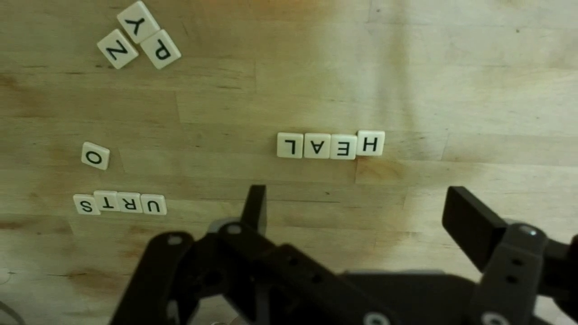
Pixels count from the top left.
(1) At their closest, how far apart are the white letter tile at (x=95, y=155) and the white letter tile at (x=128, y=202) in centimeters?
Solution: 2.5 centimetres
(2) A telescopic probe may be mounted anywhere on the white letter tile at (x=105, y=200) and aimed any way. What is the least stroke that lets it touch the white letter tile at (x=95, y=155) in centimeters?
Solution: 2.4 centimetres
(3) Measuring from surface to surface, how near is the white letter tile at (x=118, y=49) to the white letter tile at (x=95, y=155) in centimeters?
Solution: 6.7 centimetres
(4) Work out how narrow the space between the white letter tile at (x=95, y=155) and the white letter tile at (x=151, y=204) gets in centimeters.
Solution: 3.4 centimetres
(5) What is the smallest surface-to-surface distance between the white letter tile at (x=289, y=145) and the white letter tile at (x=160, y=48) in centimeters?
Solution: 8.2 centimetres
